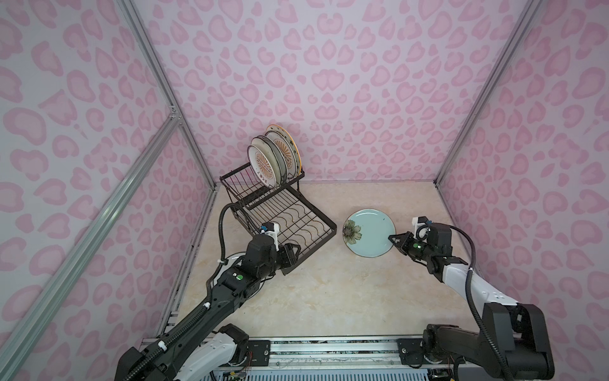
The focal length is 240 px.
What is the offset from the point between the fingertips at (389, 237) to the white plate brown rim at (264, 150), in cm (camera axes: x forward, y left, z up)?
-1.6, 46.0, 32.1
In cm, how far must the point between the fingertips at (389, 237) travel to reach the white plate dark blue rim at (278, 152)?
50.8
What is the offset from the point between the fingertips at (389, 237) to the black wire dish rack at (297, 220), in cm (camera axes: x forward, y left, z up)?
16.9, 35.3, 4.9
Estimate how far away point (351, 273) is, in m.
0.92
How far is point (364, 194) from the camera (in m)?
1.18
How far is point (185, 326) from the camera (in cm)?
46.1
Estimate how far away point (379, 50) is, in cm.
81.5
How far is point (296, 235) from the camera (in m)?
1.01
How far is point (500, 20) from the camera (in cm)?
74.8
